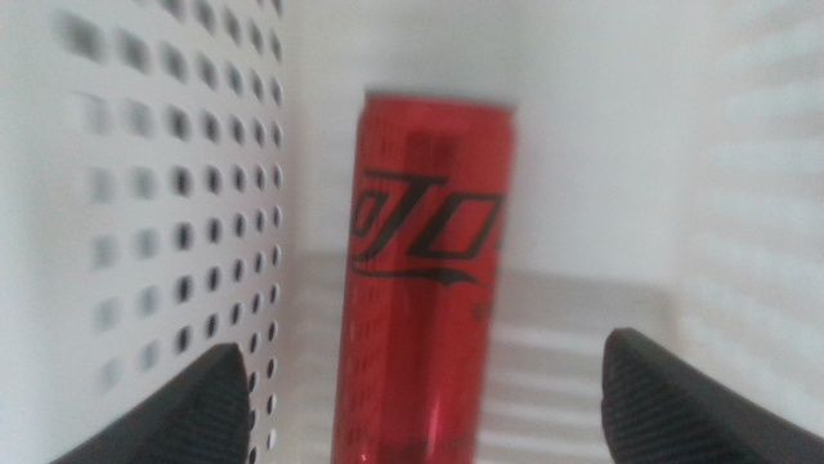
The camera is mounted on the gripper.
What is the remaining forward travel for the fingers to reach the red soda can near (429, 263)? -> That'd be 2.7 in.
